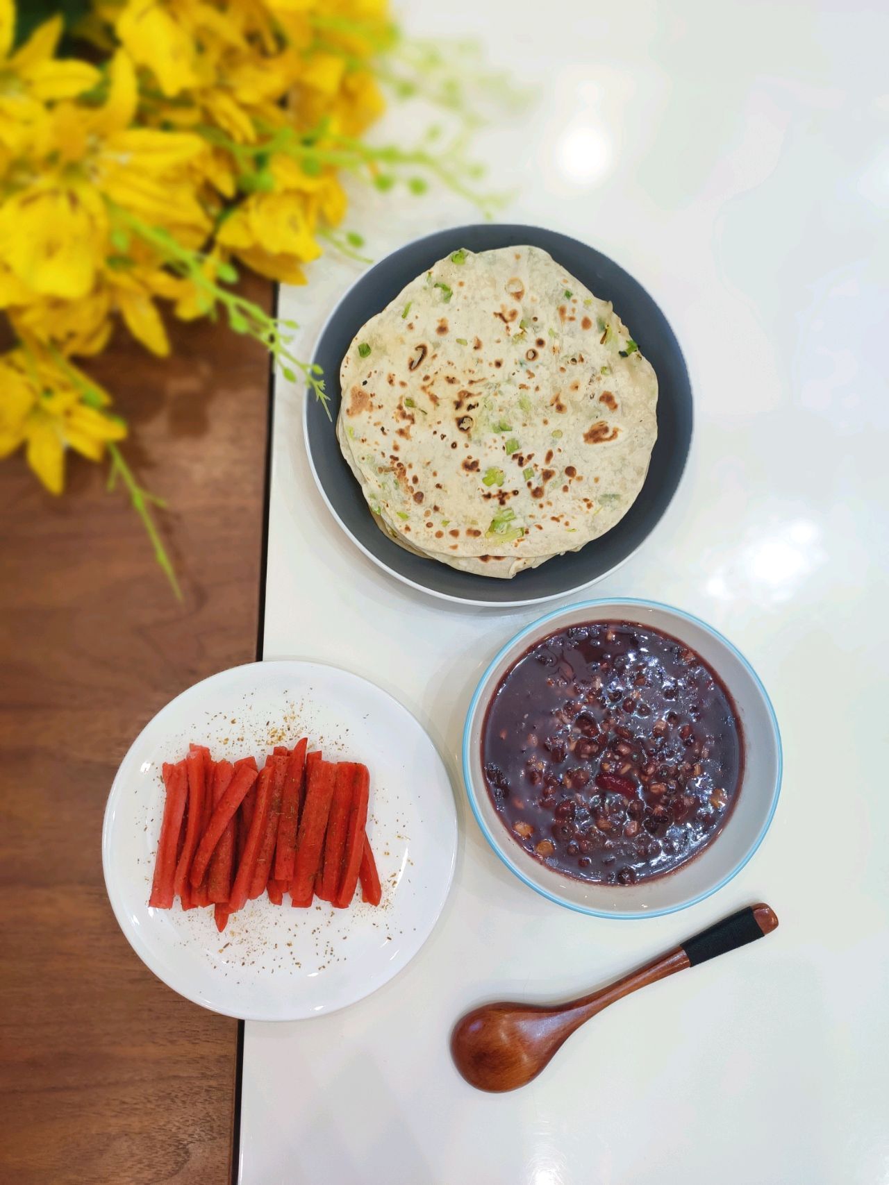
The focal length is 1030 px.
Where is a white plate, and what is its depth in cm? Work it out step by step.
Location: (269, 931)
Edge pixels: (234, 1013), (344, 672)
Size in pixels = sqrt((344 - 234)^2 + (1013 - 672)^2) = 358 px
Actual size: about 19.8 cm
Depth = focal length * actual size / size in pixels = 1030 * 19.8 / 358 = 57.0 cm
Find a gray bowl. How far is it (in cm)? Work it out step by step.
Location: (561, 566)
Edge pixels: (308, 405), (689, 430)
Size in pixels = sqrt((689 - 308)^2 + (430 - 405)^2) = 382 px
Actual size: about 21.3 cm
Depth = focal length * actual size / size in pixels = 1030 * 21.3 / 382 = 57.4 cm
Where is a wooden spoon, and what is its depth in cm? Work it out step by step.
Location: (545, 1029)
Edge pixels: (458, 1067), (773, 913)
Size in pixels = sqrt((773 - 458)^2 + (1067 - 913)^2) = 351 px
Actual size: about 19.5 cm
Depth = focal length * actual size / size in pixels = 1030 * 19.5 / 351 = 57.2 cm
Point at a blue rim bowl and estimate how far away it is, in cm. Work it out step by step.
Location: (733, 829)
Edge pixels: (635, 598), (647, 915)
Size in pixels = sqrt((647 - 635)^2 + (915 - 598)^2) = 317 px
Actual size: about 17.2 cm
Depth = focal length * actual size / size in pixels = 1030 * 17.2 / 317 = 55.9 cm
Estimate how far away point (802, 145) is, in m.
0.645
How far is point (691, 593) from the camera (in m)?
0.620
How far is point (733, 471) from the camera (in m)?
0.629
